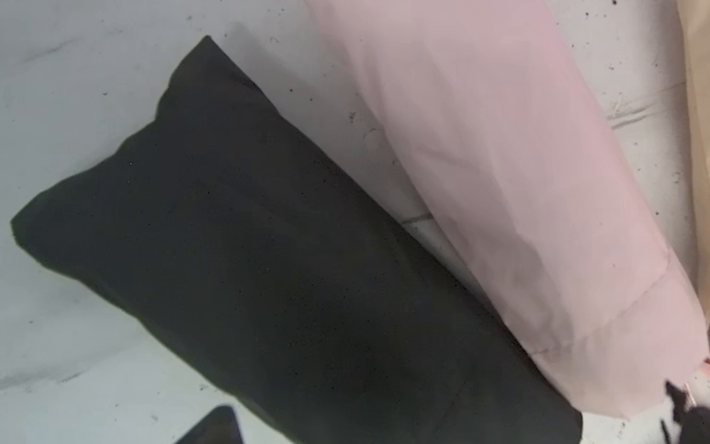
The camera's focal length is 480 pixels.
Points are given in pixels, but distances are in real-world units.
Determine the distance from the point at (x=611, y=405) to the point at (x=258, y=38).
16.8 centimeters
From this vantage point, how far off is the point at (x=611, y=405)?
14.3 centimeters
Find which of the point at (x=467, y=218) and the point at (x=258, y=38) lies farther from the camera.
The point at (x=258, y=38)
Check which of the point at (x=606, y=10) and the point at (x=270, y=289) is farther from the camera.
The point at (x=606, y=10)
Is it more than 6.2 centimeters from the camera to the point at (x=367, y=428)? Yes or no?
Yes
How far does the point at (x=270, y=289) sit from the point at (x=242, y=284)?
0.8 centimeters
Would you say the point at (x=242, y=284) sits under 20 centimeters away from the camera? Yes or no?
Yes
